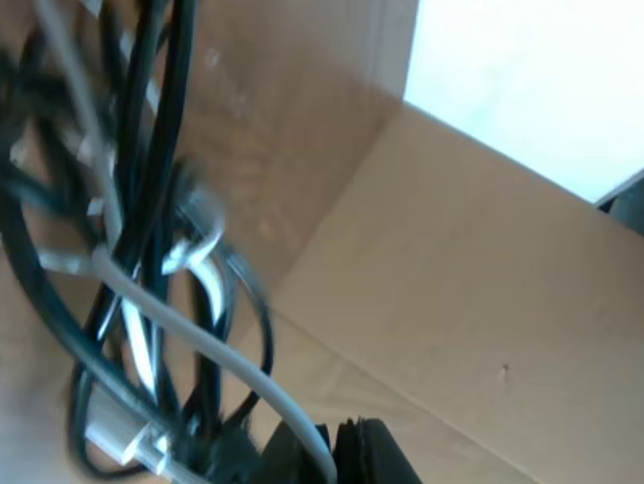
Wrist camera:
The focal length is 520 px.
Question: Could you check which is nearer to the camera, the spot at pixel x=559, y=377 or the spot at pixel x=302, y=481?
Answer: The spot at pixel x=302, y=481 sits closer.

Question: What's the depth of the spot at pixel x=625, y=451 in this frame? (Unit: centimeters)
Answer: 73.8 cm from the camera.

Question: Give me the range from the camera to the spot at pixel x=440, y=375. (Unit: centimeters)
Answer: The depth is 78.4 cm.

